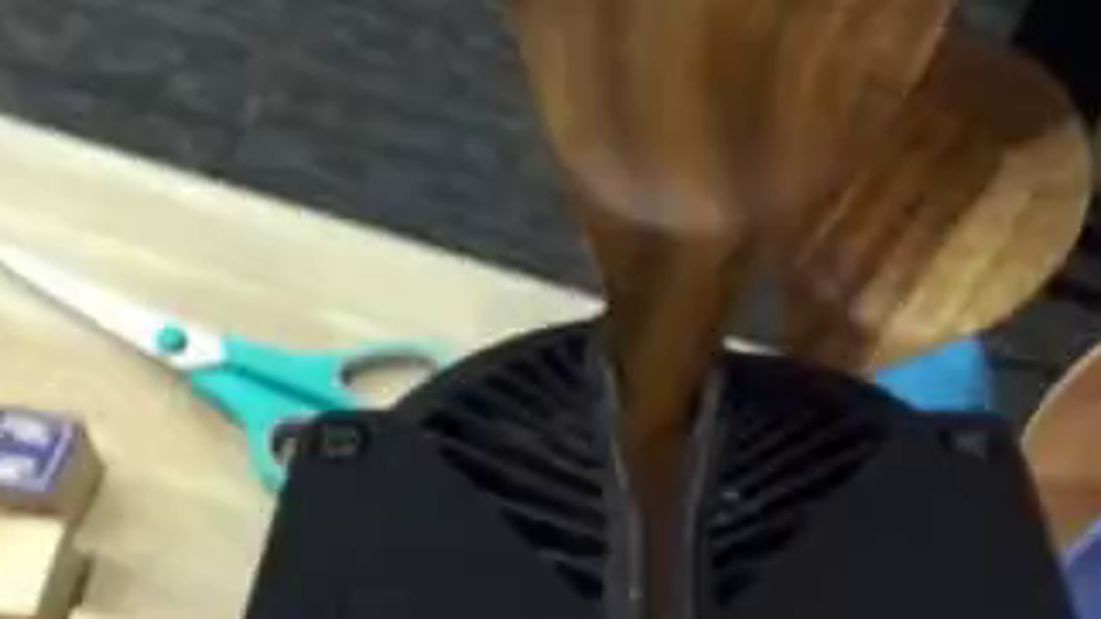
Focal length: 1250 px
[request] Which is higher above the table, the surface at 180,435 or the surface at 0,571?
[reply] surface at 0,571
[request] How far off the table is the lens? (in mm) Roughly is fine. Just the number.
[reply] 417
